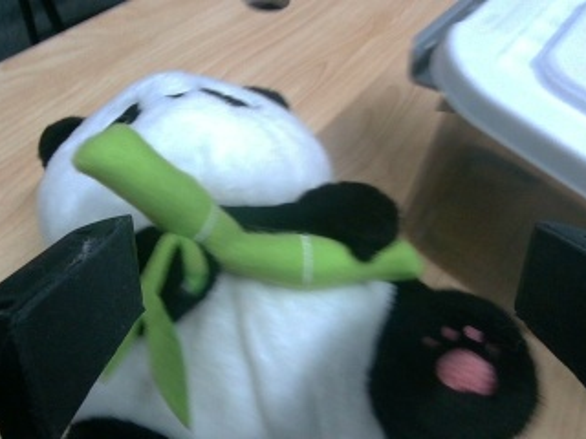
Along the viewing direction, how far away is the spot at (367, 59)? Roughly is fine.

37 cm

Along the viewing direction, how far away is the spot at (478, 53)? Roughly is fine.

17 cm

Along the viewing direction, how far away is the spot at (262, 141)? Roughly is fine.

17 cm

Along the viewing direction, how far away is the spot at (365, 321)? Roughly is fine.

14 cm

